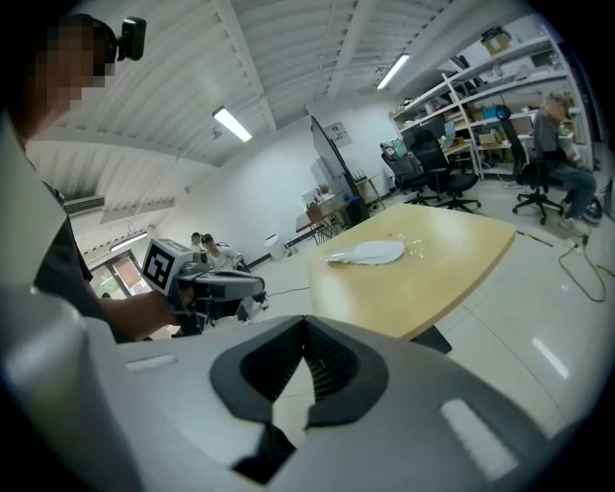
Estimate the camera's range to the spot at pixel column 438, row 190. (Unit: m)
About 1.29 metres.

From the camera's point of view, which is nearer: the spot at pixel column 258, row 127 or the spot at pixel column 425, row 146?
The spot at pixel column 425, row 146.

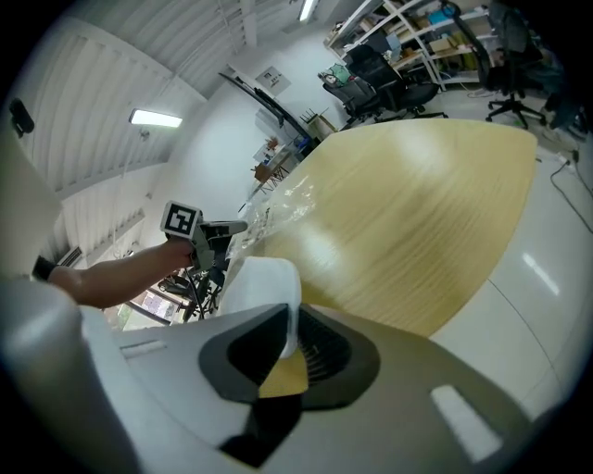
Estimate the camera's range to the spot at pixel column 245, row 114. (Unit: m)
About 2.34 metres.

From the camera's point of view, which is nearer: the spot at pixel column 206, row 138 or the spot at pixel column 210, row 202?
The spot at pixel column 206, row 138.

